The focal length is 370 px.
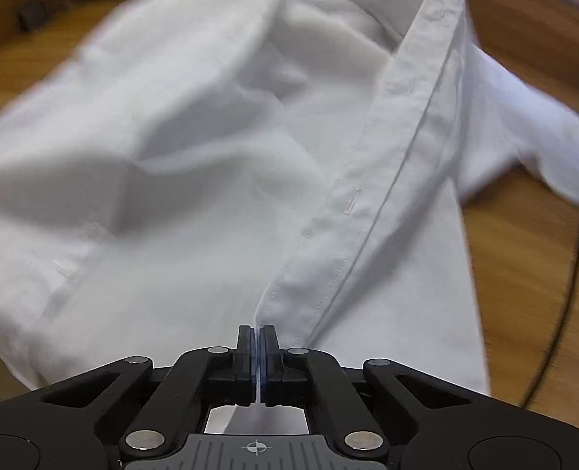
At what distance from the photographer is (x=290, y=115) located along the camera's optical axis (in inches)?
11.62

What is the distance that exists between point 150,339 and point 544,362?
0.237 meters

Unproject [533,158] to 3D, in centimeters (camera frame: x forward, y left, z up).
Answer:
(27.0, -21.4, 6.5)

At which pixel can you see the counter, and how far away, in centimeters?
(533,295), 21.3 centimeters

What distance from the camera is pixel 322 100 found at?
12.24 inches

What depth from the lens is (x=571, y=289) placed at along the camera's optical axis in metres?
0.216

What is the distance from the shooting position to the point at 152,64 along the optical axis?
0.325m

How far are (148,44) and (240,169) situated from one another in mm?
238

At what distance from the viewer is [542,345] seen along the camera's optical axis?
0.631ft

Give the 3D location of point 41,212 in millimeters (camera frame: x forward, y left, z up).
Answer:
(230, 182, 16)

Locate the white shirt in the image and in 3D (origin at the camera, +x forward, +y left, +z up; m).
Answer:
(171, 175), at (0.223, 0.073, 0.037)

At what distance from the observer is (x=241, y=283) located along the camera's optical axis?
192 mm

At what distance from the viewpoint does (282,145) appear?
238 millimetres

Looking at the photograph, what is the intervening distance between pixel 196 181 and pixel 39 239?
12.5cm

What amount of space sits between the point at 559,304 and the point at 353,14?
1.082 ft

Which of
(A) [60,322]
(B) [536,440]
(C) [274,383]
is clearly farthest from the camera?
(A) [60,322]

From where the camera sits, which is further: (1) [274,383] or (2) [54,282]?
(2) [54,282]

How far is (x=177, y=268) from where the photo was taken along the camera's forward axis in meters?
0.204
